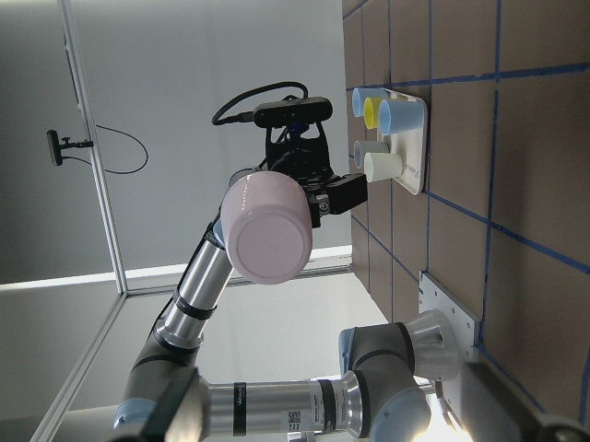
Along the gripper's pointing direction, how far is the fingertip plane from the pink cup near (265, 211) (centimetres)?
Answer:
Estimated 17 centimeters.
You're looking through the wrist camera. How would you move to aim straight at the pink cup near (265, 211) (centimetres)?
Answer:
4 centimeters left and 5 centimeters up, roughly.
